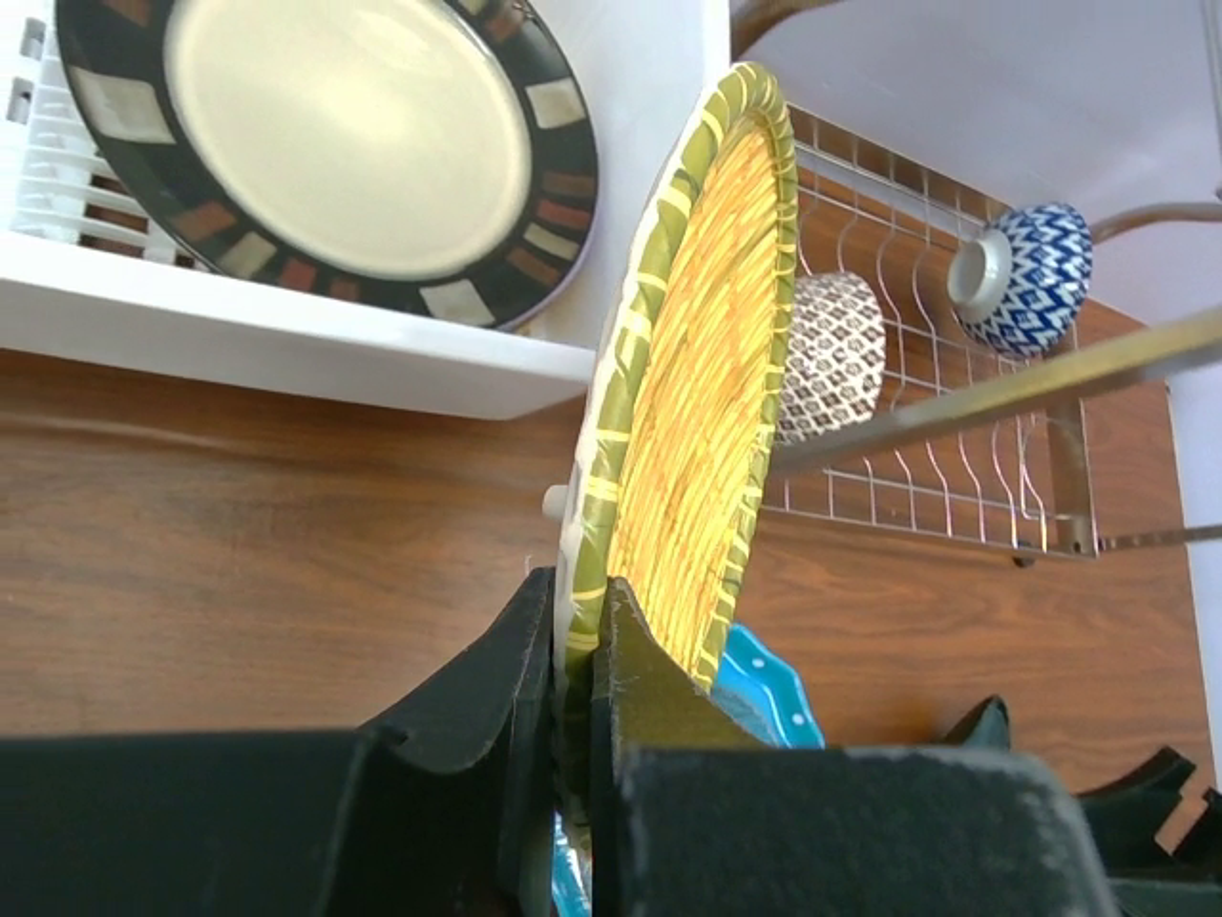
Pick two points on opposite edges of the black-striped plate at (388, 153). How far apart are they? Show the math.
Real size ≈ 20.9 cm
Opposite edges: (111, 164), (596, 164)
Apparent size = 596 − 111 = 485 px
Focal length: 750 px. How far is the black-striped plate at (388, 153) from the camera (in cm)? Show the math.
Depth = focal length × real size / apparent size = 750 × 20.9 / 485 = 32.3 cm
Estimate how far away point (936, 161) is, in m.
0.584
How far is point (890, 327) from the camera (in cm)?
59.2
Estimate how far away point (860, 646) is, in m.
0.529
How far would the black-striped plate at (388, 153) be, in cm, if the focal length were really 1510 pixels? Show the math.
Depth = focal length × real size / apparent size = 1510 × 20.9 / 485 = 65.1 cm
